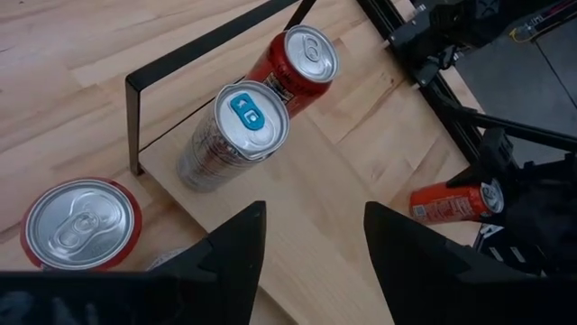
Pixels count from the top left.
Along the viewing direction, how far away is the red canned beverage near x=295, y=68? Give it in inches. 9.3
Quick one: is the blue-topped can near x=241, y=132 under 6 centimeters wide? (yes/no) Yes.
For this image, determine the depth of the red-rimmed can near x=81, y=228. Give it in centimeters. 17.6
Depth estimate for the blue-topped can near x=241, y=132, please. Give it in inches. 7.3
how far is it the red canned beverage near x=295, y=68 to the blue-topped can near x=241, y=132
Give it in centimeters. 8.3
